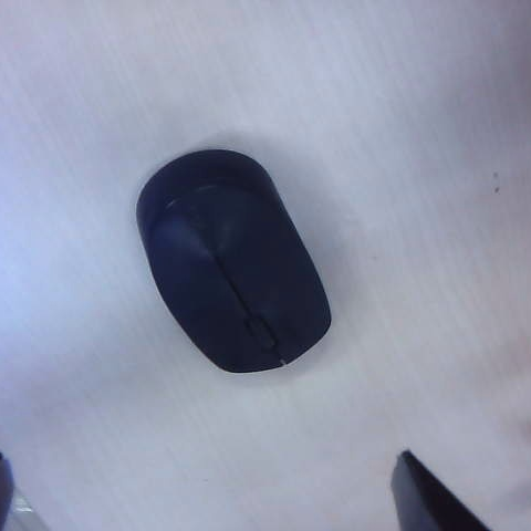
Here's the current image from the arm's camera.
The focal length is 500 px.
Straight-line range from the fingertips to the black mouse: eleven centimetres.
